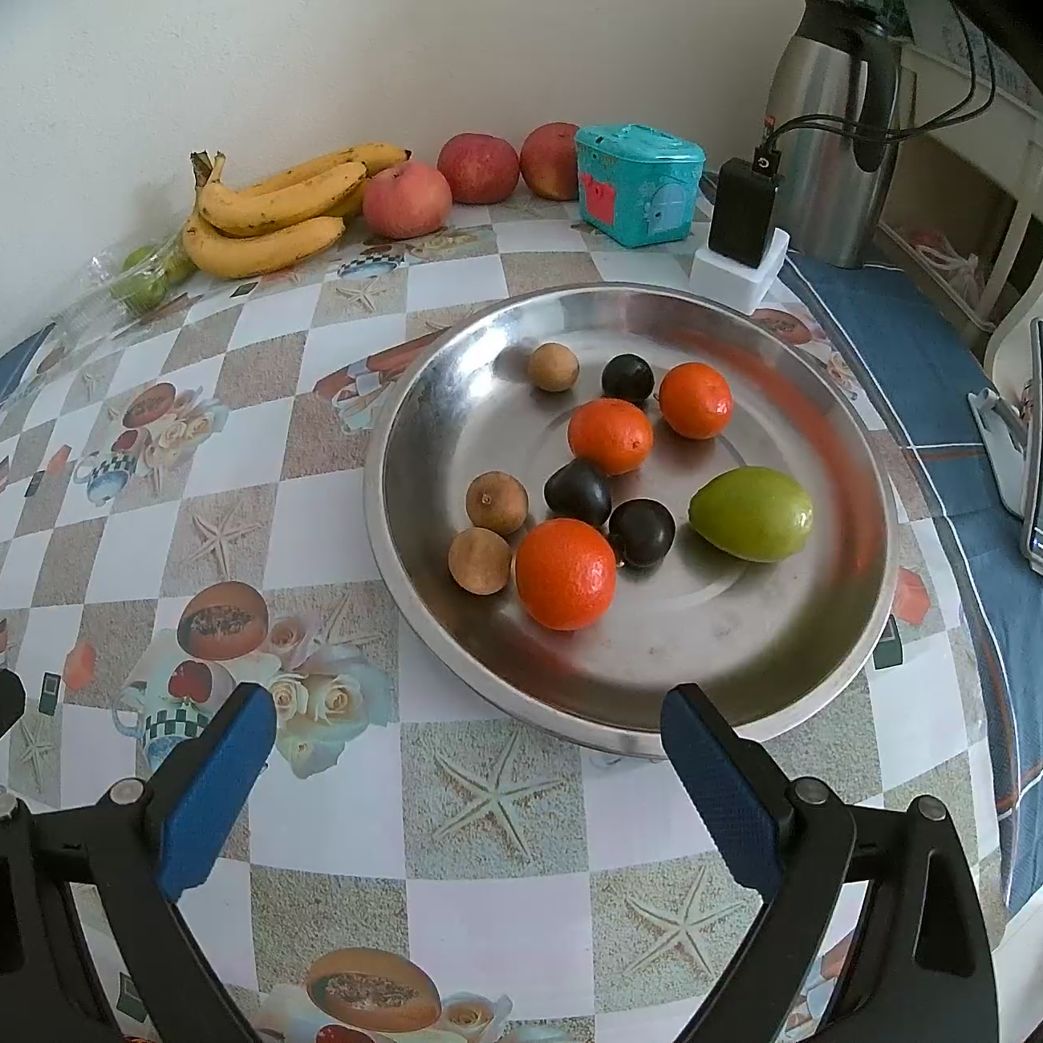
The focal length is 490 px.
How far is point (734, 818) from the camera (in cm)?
7.0
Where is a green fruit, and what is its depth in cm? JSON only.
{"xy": [750, 514], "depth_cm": 16.6}
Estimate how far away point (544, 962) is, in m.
0.130
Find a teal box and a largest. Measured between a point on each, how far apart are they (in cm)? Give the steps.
Teal box: at (640, 193), depth: about 25.7 cm
Largest: at (566, 572), depth: about 16.1 cm
Difference in the image plane: about 26.7 cm
Depth difference = 25.7 - 16.1 = 9.6 cm
Distance = sqrt(difference in the image plane^2 + depth difference^2) = sqrt(26.7^2 + 9.6^2) = 28.4 cm
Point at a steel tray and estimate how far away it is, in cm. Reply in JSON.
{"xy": [773, 667], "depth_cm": 16.2}
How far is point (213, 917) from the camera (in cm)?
14.6
